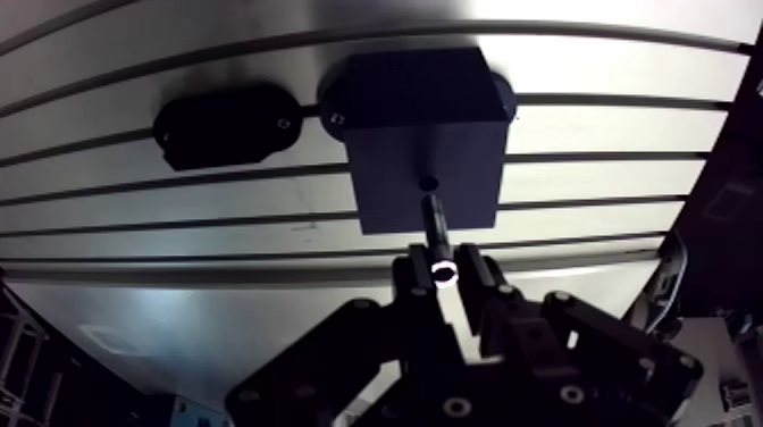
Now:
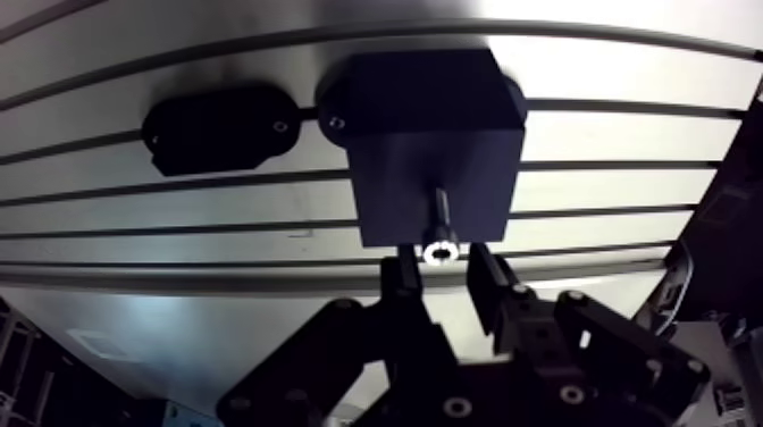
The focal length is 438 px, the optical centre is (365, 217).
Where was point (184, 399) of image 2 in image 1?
[193, 394]
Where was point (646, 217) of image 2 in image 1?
[638, 207]
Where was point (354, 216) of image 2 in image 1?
[354, 208]
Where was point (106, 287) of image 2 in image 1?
[117, 282]
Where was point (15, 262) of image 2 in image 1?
[28, 259]
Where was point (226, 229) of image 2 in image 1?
[233, 223]
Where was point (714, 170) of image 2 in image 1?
[703, 161]
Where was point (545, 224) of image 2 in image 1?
[539, 214]
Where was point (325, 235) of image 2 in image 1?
[327, 227]
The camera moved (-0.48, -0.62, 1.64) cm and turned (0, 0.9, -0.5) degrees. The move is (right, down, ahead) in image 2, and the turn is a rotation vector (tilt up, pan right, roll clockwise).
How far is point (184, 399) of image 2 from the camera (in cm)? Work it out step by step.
In image 1: (193, 394)
Lens distortion: too large to triangulate
Estimated depth ≈ 67.8 cm
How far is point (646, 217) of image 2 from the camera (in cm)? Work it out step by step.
In image 1: (638, 207)
Lens distortion: too large to triangulate
Estimated depth ≈ 30.8 cm
